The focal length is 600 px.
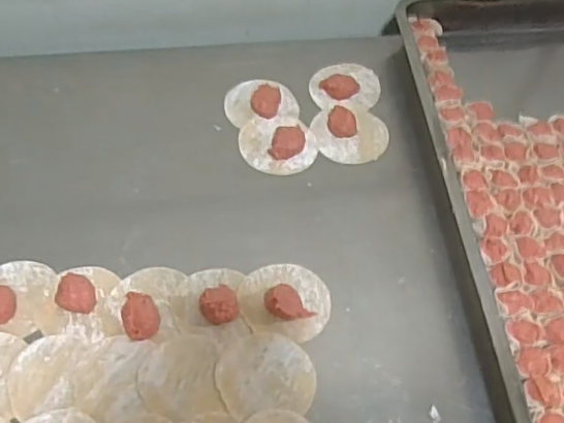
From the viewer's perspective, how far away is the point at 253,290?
565 mm

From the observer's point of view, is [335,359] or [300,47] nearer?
[335,359]

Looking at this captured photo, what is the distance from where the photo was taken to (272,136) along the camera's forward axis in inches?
26.27

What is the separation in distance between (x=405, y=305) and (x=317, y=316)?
8.6 centimetres

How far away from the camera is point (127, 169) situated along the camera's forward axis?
64.3cm

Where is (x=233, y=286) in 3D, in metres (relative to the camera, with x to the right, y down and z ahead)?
(-0.046, 0.072, 0.569)

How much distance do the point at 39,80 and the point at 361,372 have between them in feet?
1.586

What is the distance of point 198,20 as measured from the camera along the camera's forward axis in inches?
31.42

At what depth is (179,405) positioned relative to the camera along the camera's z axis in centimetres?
50.8

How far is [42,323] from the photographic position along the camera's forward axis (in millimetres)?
545

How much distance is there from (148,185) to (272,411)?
0.270 m

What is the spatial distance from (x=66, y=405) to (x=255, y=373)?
0.534 feet

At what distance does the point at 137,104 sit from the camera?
2.303 feet

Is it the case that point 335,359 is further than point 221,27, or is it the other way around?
point 221,27

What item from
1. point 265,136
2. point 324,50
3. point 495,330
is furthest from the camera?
point 324,50

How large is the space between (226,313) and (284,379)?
7.8 centimetres

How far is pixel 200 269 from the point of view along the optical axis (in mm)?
580

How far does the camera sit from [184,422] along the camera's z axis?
0.501 meters

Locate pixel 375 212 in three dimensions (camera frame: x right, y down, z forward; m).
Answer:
(0.098, 0.001, 0.623)

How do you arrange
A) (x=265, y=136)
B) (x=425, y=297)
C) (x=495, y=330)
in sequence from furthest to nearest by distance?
(x=265, y=136)
(x=425, y=297)
(x=495, y=330)

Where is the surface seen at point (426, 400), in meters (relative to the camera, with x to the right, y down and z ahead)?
(0.126, 0.166, 0.520)

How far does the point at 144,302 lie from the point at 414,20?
47.7cm

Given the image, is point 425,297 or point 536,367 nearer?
point 536,367
